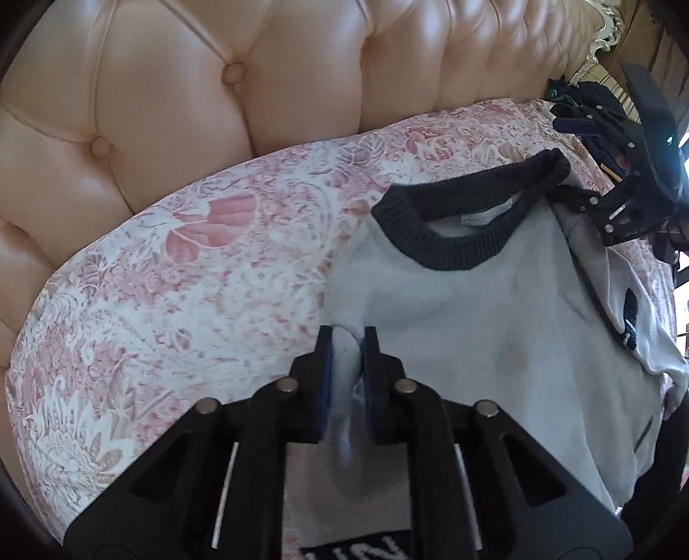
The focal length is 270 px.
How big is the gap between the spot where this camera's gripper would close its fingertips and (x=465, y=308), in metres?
0.080

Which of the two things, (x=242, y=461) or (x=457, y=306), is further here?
(x=457, y=306)

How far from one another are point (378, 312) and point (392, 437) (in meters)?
0.079

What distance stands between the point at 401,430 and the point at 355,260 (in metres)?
0.103

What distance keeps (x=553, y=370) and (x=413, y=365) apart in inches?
4.32

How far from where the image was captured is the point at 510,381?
133 mm

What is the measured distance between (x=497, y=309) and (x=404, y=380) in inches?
4.42

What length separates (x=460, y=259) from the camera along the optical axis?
0.541ft

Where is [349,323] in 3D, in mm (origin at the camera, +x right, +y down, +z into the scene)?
(2, 21, 122)

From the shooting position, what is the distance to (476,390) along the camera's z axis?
0.428ft

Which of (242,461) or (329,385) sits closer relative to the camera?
(242,461)

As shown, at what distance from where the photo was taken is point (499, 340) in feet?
0.482

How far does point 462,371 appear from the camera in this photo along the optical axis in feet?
0.447

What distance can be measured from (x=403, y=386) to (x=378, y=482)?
6.5 centimetres

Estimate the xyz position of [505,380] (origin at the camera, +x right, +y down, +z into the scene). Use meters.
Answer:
(0.098, 0.063, 0.134)

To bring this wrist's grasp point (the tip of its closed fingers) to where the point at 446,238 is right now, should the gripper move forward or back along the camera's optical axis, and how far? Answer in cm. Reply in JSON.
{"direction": "forward", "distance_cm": 3.3}

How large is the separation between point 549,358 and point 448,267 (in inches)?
3.99

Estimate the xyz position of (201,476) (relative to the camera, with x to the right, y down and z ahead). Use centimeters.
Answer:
(-3.5, 4.8, 4.4)

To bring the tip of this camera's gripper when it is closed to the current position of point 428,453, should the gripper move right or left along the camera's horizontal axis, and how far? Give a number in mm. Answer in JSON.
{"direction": "right", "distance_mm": 20}

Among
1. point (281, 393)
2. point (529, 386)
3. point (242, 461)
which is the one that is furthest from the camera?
point (529, 386)

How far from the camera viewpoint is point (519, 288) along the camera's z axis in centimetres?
16.5

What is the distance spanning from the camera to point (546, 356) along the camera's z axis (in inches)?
5.56

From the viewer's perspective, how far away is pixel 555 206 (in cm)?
20.1

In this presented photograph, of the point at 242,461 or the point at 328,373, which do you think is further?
the point at 328,373

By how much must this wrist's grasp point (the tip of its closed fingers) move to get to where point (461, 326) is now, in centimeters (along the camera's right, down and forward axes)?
(7.0, -0.5, 1.9)

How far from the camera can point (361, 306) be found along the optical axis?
0.135 m

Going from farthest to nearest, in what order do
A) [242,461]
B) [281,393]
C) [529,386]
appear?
[529,386] > [281,393] > [242,461]
